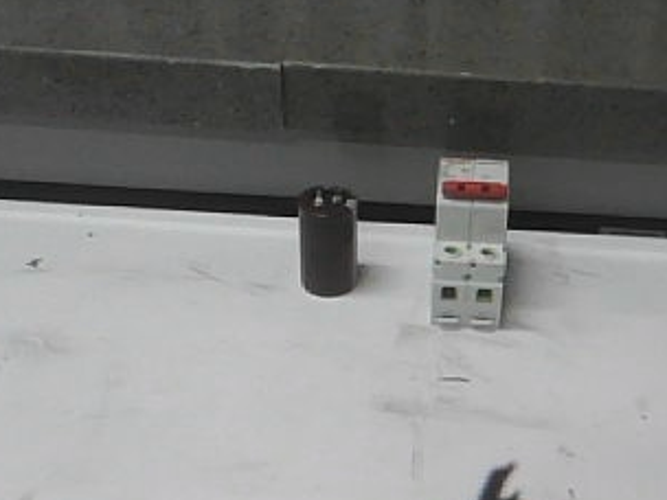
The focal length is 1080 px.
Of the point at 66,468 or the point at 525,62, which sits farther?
the point at 525,62

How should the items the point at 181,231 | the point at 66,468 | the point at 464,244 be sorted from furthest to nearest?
the point at 181,231
the point at 464,244
the point at 66,468

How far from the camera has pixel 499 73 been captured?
1.851ft

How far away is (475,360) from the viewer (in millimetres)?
521

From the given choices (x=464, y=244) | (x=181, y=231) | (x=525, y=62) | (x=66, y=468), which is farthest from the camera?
(x=181, y=231)

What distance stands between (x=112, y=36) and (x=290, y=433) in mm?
249

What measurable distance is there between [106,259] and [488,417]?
232 millimetres

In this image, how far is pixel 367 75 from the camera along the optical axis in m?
0.569

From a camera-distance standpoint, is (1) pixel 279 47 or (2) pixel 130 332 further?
(1) pixel 279 47

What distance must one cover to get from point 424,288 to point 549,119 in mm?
111

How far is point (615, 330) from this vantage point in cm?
53.7

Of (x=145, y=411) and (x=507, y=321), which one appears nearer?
(x=145, y=411)

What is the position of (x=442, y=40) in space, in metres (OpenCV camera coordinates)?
(0.060, -0.115, 0.599)

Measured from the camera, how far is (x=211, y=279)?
0.581 m

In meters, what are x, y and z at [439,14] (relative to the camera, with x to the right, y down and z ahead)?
(0.062, -0.136, 0.628)

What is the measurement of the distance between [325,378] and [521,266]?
5.45 inches

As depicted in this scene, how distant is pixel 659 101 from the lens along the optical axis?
21.66 inches

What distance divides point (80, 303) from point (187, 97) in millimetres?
122

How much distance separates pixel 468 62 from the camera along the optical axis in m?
0.574

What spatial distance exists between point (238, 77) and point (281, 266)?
0.334 ft

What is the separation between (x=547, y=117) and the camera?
56.6cm

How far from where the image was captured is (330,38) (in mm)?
602

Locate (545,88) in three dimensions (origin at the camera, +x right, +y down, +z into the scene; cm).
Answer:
(11.0, -8.4, 55.6)
